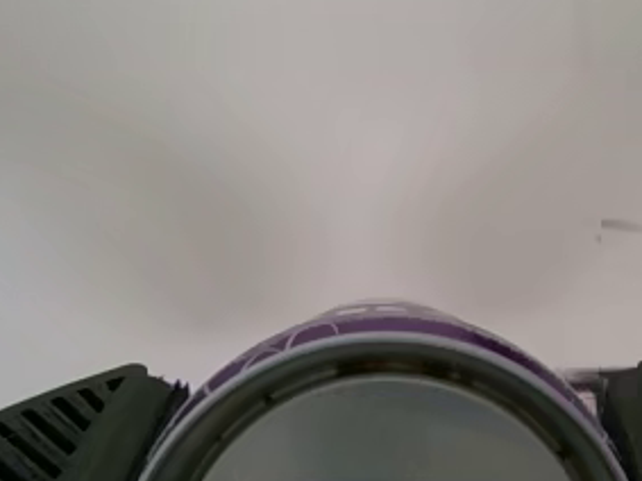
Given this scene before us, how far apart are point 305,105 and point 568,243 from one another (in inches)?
4.38

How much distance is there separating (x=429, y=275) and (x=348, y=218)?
0.120ft

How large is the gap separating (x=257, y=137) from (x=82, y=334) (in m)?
0.092

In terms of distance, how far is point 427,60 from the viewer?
0.339 metres

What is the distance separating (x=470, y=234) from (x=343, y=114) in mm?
65

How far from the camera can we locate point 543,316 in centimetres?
32.6

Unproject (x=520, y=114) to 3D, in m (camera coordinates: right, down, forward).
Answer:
(0.077, -0.048, 0.338)

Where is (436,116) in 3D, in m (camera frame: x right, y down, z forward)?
(0.044, -0.046, 0.336)

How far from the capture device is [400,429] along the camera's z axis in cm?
9.7

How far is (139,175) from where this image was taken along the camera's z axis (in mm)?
328

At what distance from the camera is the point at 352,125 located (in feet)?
1.096

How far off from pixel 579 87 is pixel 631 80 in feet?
0.073

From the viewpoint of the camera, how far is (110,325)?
1.048ft

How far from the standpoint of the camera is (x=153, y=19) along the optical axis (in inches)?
13.23

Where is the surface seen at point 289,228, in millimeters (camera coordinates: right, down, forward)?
(-11, -4, 327)

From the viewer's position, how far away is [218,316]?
32.1 centimetres

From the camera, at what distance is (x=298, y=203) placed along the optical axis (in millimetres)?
329
